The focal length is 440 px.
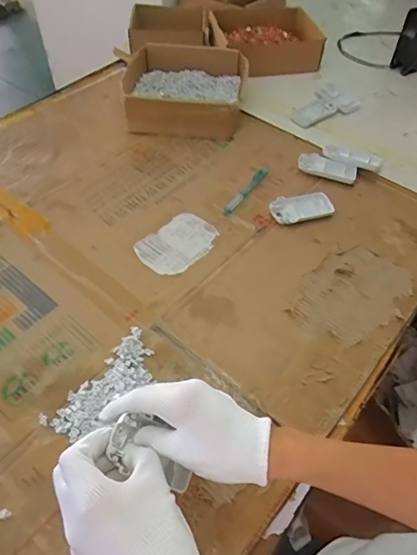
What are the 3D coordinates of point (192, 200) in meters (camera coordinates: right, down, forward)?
(-0.024, -0.119, 0.679)

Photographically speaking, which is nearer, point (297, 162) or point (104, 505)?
point (104, 505)

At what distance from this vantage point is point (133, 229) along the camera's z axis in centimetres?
64.0

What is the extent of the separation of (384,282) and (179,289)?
0.277 meters

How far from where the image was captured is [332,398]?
0.491 metres

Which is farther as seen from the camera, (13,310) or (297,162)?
(297,162)

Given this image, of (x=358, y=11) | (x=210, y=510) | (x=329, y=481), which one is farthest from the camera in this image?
(x=358, y=11)

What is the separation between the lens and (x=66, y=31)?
1.266 m

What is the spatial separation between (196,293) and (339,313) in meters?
0.185

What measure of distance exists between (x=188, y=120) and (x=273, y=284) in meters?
0.342

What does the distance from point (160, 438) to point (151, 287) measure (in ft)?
0.794

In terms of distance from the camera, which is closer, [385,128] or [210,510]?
[210,510]

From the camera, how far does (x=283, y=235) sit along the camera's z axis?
63.9cm

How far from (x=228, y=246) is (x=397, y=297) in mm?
235

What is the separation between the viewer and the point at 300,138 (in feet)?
2.541

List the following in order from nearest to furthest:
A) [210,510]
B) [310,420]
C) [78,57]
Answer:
[210,510], [310,420], [78,57]

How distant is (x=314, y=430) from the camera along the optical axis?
47.4 cm

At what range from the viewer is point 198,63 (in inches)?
33.56

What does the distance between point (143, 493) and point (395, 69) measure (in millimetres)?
916

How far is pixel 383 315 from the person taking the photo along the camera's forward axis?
565 mm

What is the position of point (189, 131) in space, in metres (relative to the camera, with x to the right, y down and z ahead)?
(-0.032, -0.252, 0.761)

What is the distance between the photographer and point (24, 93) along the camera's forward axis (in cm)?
204.7

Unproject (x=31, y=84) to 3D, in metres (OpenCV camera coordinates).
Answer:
(-0.821, -0.898, 2.055)
